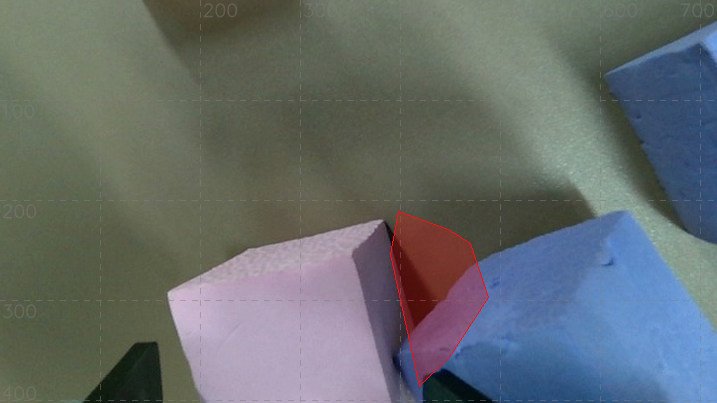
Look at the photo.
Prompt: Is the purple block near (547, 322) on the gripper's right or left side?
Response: Right.

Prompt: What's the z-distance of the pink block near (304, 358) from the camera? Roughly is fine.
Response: 0.13 m.

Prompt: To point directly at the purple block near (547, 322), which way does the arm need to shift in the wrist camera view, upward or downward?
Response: Up.

